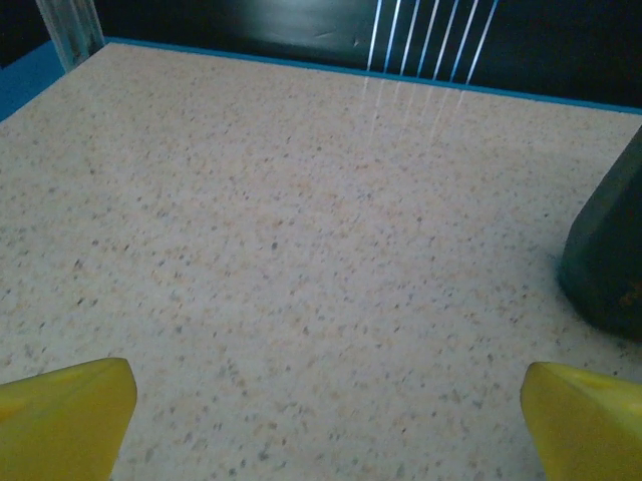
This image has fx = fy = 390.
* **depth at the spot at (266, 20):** 41.0 cm.
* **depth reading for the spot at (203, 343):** 17.9 cm.
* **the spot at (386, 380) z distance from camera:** 17.5 cm.
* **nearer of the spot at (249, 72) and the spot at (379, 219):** The spot at (379, 219).
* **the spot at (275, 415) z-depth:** 16.0 cm.
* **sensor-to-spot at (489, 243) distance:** 24.2 cm.
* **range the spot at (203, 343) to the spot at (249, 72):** 29.1 cm.
